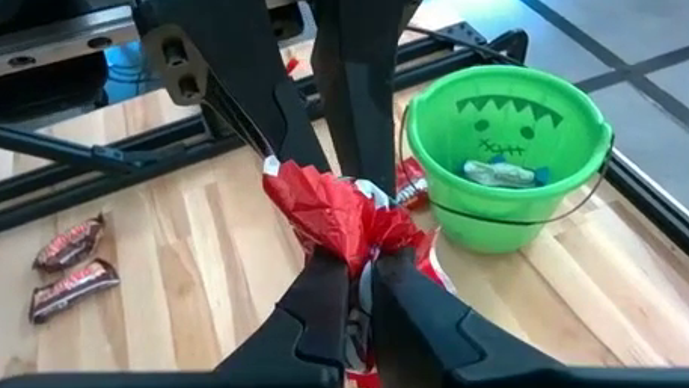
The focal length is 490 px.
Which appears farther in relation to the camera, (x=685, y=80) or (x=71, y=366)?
(x=685, y=80)

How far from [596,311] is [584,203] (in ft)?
0.420

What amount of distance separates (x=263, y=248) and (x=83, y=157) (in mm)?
242

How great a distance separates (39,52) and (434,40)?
65.6cm

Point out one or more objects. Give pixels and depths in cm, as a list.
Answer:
- green bucket (507, 148): 53.6 cm

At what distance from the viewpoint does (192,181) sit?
614 mm

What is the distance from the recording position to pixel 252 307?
49.2 cm

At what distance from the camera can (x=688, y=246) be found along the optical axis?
48.5 centimetres

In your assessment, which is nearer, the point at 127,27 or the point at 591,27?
the point at 127,27

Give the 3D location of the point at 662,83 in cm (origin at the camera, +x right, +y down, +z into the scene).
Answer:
(118.8, -41.2, 187.2)

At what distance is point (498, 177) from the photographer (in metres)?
0.498

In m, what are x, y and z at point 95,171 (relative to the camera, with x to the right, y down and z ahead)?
(-0.328, -0.030, 0.631)

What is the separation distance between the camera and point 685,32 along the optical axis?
205.9 centimetres

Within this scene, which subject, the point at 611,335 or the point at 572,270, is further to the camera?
the point at 572,270

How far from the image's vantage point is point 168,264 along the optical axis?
53.5cm

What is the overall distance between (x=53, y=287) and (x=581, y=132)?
1.784ft

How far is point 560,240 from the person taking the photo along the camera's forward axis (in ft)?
1.671

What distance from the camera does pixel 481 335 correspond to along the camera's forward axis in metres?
0.069
